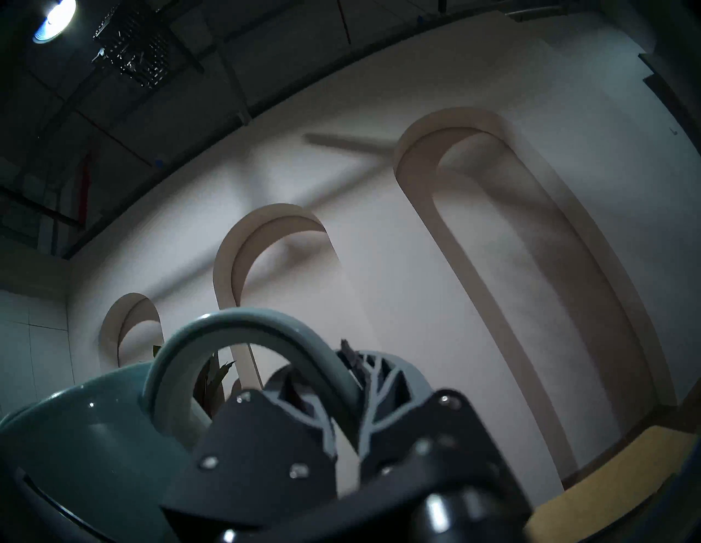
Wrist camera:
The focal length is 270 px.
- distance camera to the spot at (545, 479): 3.1 feet
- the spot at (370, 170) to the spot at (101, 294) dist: 7.9 feet
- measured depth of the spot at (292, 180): 5.7 feet
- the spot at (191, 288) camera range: 5.6 feet
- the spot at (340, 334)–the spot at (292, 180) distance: 3.4 feet
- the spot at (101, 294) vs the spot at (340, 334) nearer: the spot at (340, 334)
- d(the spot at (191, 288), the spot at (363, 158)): 4.6 feet
